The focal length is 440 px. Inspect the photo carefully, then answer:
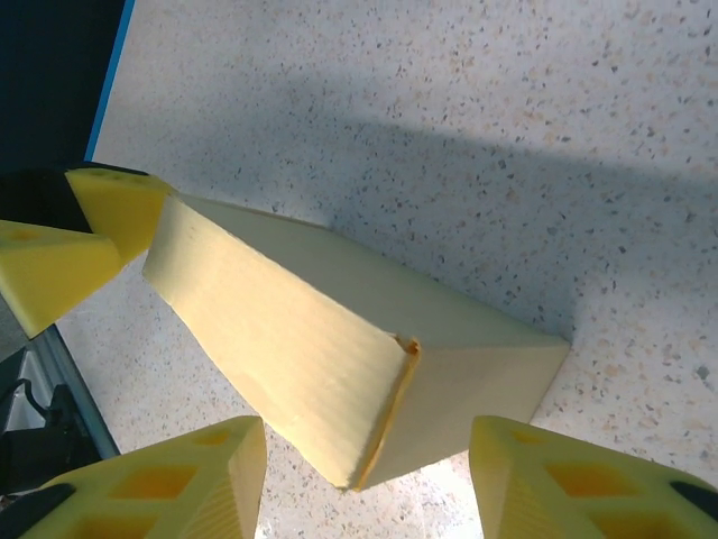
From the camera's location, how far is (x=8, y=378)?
70.6 centimetres

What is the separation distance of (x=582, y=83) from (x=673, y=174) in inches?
2.14

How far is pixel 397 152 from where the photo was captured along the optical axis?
0.801 ft

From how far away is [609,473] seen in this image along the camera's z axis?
2.67 inches

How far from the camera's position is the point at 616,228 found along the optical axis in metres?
0.166

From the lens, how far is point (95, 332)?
515 millimetres

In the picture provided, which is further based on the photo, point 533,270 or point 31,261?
point 533,270

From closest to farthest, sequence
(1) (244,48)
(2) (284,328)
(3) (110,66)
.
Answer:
(2) (284,328) → (1) (244,48) → (3) (110,66)

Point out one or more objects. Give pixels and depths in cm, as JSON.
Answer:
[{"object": "box", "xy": [337, 337], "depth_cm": 11.3}]

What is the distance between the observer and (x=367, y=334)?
0.348ft

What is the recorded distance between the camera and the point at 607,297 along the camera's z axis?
0.542ft

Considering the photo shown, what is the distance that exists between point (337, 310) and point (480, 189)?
0.123 m

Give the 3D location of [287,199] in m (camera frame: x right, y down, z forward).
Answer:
(-0.050, -0.052, 0.304)

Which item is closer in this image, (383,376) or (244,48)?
(383,376)

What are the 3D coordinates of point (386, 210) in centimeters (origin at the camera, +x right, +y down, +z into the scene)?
(1.4, -3.5, 24.4)

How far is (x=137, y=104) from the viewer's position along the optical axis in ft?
1.736

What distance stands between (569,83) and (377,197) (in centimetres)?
10.9

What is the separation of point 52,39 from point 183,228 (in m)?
0.640
